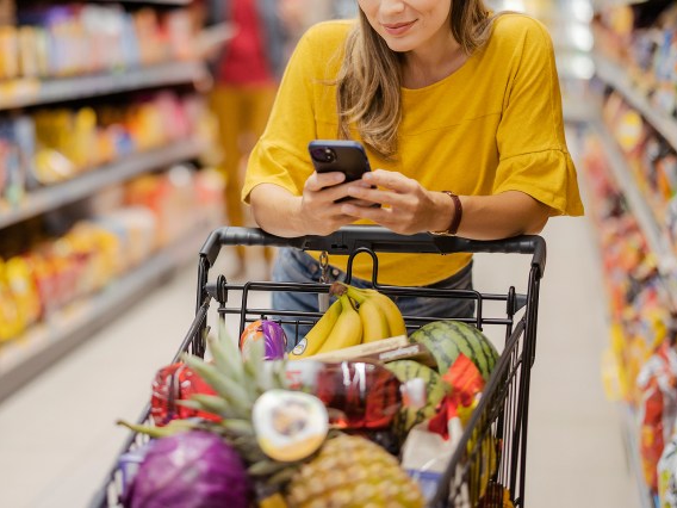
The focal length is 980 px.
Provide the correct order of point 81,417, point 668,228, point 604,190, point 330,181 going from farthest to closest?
point 604,190
point 81,417
point 668,228
point 330,181

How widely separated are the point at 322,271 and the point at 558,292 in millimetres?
3243

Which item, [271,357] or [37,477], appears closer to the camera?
[271,357]

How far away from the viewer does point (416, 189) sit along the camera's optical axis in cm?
129

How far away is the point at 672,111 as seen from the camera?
2778mm

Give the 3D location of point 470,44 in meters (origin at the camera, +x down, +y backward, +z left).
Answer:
(-0.33, -1.54, -0.21)

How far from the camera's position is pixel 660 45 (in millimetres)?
3259

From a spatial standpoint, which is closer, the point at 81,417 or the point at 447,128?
the point at 447,128

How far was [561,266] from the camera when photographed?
526 cm

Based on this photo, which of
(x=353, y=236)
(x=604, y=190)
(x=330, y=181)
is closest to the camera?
(x=330, y=181)

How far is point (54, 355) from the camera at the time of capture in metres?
3.86

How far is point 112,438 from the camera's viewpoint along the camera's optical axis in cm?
317

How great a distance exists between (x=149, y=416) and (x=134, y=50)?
402 cm

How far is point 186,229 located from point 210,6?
48.8 inches

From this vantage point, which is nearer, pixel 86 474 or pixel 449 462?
pixel 449 462

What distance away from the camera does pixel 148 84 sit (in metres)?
5.69

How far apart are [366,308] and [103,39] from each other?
3.48m

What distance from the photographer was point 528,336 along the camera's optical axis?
129 cm

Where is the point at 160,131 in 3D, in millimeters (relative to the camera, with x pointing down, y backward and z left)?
(-666, -5336, 972)

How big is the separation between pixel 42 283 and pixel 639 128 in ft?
8.27

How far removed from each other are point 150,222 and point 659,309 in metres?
2.69

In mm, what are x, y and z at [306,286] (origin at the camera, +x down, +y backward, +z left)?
(48, -1452, 47)

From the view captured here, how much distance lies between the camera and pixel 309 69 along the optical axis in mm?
1618
